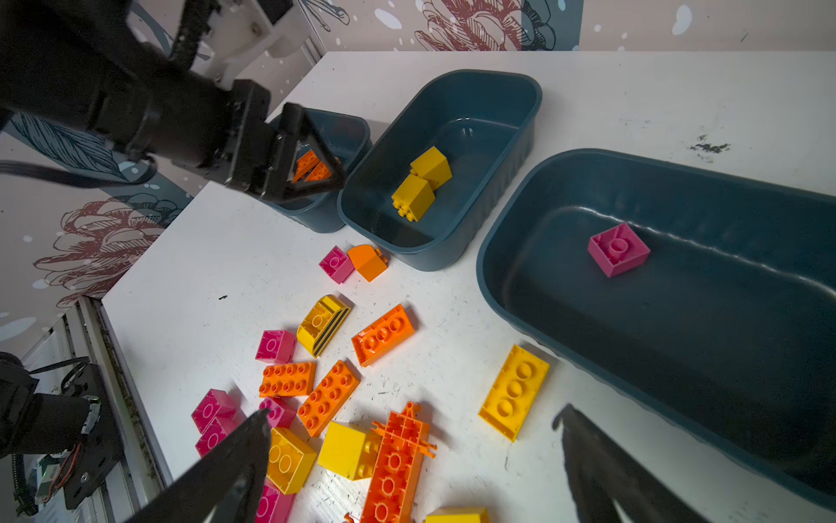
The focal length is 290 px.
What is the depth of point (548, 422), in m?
0.23
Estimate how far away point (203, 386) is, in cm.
37.4
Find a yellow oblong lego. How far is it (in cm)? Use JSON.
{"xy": [513, 392], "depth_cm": 24.1}
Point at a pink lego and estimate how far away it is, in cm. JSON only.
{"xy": [617, 248], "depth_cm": 25.7}
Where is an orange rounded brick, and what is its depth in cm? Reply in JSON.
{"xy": [369, 263], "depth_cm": 33.6}
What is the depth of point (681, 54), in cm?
35.1
